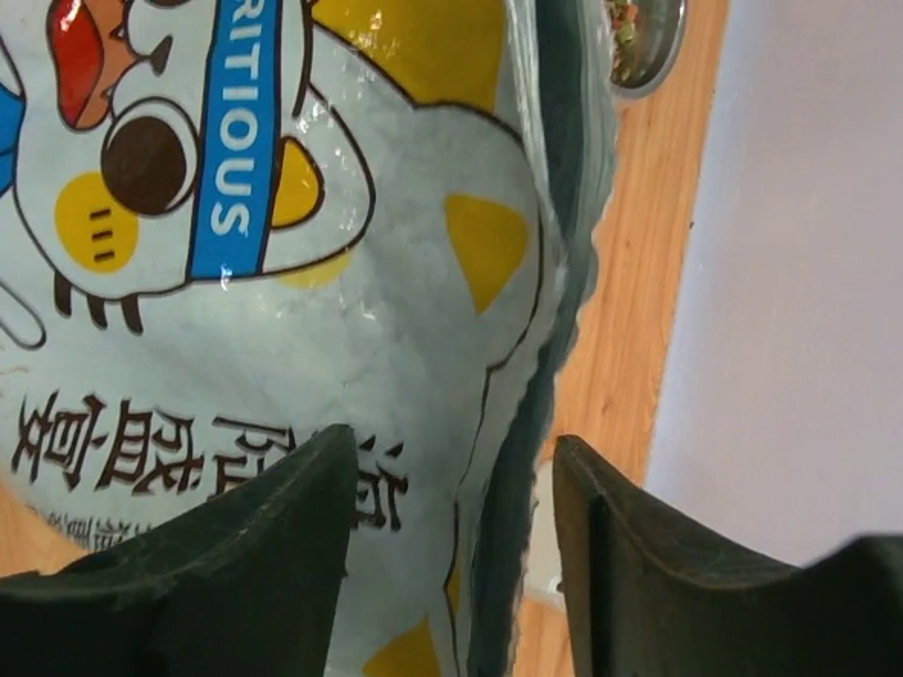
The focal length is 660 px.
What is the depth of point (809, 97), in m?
0.583
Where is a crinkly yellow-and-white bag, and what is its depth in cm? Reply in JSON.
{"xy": [234, 248], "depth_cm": 14.0}
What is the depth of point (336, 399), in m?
0.142
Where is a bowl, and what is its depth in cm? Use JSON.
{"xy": [648, 37], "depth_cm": 48.5}
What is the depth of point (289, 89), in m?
0.131
